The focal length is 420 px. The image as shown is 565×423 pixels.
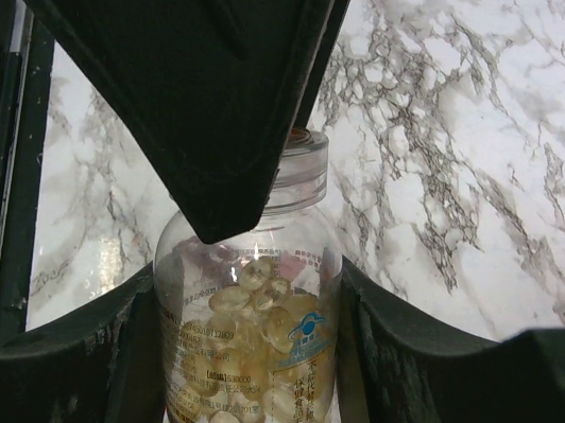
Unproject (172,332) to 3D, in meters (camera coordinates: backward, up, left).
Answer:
(-0.101, -0.029, 0.027)

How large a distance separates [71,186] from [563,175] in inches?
20.17

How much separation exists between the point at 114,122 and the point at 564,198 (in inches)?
18.90

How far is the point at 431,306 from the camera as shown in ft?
1.263

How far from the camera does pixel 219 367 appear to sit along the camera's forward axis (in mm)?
96

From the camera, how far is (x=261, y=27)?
2.48 inches

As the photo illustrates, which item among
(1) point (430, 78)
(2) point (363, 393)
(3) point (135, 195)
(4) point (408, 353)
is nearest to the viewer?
(4) point (408, 353)

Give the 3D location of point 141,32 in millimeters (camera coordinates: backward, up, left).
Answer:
(-63, 28, 22)

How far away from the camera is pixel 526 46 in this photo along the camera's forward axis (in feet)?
1.735

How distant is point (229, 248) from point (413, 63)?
47.5 cm

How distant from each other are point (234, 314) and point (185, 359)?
0.018 metres

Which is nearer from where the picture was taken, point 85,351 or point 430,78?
point 85,351

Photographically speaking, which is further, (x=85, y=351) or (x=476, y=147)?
(x=476, y=147)

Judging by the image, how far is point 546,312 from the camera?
39.5 cm

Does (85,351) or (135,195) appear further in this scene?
(135,195)

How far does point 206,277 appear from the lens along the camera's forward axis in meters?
0.094

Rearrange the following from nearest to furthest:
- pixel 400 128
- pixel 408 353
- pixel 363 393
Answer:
pixel 408 353
pixel 363 393
pixel 400 128

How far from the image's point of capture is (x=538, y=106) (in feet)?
1.616

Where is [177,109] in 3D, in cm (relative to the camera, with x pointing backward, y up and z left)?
(-6.9, 1.7, 1.8)

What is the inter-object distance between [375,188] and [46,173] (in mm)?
326

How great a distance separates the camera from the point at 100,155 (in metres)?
0.408

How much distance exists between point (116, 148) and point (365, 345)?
38.5cm

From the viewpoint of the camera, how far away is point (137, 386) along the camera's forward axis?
0.313 ft
